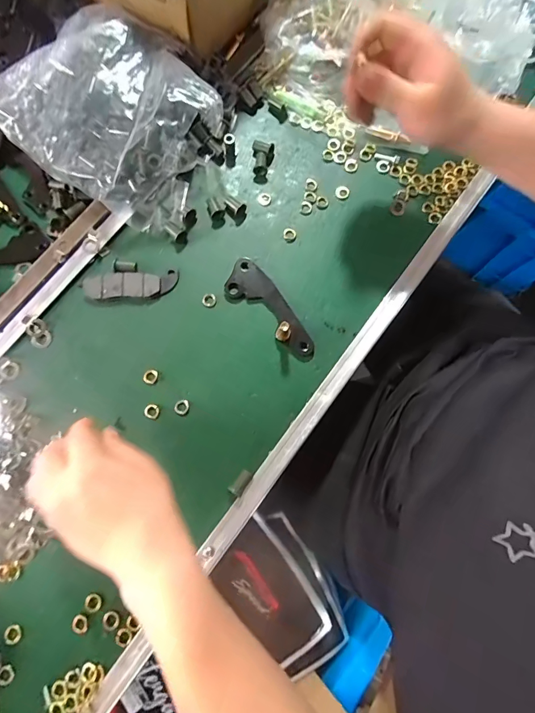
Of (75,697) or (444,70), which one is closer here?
(444,70)

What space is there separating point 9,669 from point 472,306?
0.537 meters

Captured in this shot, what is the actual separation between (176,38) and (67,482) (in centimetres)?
41.0

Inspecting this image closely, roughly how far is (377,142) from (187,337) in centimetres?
27.9

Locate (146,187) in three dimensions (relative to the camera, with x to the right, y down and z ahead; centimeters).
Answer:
(-11.9, -16.6, 35.0)

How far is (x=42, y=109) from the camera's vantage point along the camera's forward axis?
1.089 ft

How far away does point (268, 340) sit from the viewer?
0.346 m

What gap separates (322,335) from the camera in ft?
1.147

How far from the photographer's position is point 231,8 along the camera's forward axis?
38.7cm

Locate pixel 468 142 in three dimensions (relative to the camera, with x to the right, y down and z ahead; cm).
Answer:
(14.8, -15.9, 26.9)

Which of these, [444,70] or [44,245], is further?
[44,245]

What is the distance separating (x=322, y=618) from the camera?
44.2cm

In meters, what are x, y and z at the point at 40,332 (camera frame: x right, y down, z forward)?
(-0.213, -0.023, 0.344)

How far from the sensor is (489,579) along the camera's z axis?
0.169 meters

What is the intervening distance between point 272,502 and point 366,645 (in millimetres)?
201

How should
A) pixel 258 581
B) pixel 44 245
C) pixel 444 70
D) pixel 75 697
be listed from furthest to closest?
pixel 258 581 → pixel 44 245 → pixel 75 697 → pixel 444 70

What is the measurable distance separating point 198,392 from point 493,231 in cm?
84.6

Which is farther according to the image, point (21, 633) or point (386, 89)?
point (21, 633)

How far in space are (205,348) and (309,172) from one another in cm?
21.2

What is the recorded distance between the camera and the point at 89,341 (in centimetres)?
34.4

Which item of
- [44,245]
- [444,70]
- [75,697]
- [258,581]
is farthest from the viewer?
[258,581]

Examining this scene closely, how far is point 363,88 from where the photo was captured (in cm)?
25.0

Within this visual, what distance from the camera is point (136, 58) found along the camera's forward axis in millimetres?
323
